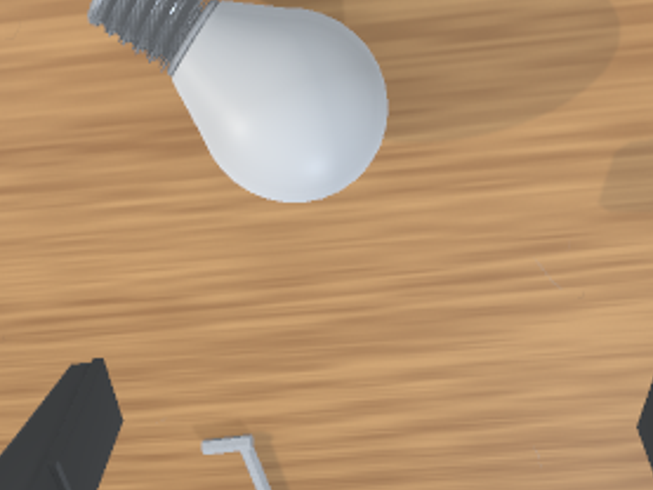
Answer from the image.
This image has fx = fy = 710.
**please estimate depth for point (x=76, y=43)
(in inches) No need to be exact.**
I'd say 6 inches.

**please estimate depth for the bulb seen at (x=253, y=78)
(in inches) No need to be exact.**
I'd say 5 inches.

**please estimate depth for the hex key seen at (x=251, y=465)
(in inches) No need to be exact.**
I'd say 8 inches.

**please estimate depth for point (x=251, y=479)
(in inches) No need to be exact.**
I'd say 9 inches.

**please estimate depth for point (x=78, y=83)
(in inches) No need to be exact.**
I'd say 6 inches.

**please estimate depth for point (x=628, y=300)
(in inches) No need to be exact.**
I'd say 7 inches.

